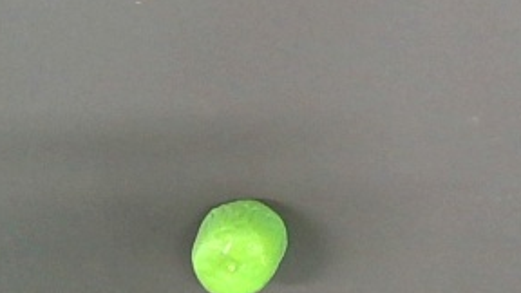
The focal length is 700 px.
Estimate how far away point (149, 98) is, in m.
0.584
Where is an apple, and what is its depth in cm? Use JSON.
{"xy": [241, 248], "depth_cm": 54.3}
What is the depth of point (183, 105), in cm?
58.5
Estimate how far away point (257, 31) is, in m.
0.571
